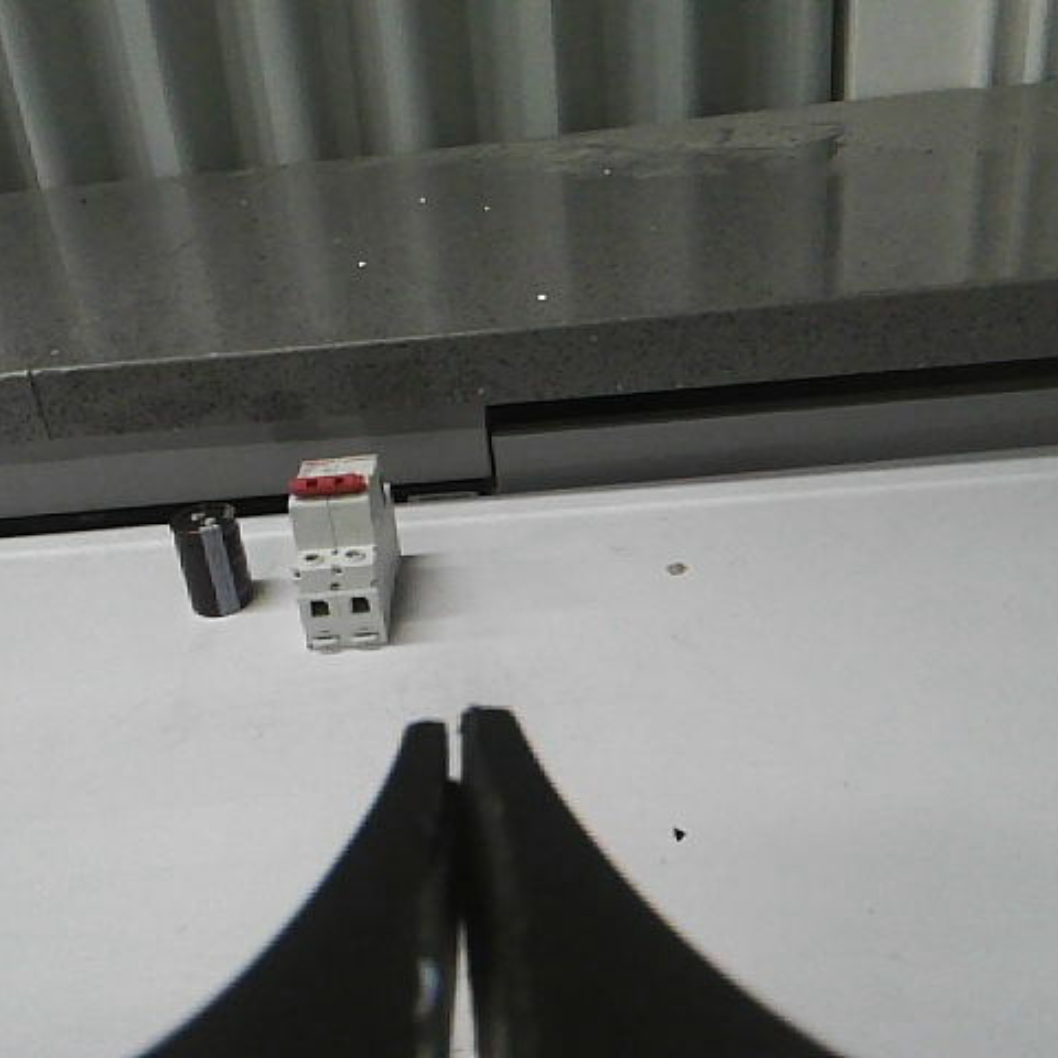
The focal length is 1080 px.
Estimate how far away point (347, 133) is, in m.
1.08
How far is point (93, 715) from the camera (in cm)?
44.9
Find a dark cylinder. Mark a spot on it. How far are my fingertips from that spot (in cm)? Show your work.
Where the fingertips would meet: at (477, 801), depth ≈ 11.7 cm
Dark cylinder: at (203, 530), depth ≈ 48.7 cm
Ahead = object depth − fingertip depth = 48.7 − 11.7 = 37.0 cm
Right of the fingertips ≈ -11.3 cm
Down from the fingertips ≈ -2.0 cm
Distance = √(ahead² + right² + down²) = √(37.0² + (-11.3)² + (-2.0)²) = 38.7 cm
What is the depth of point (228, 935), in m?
0.34
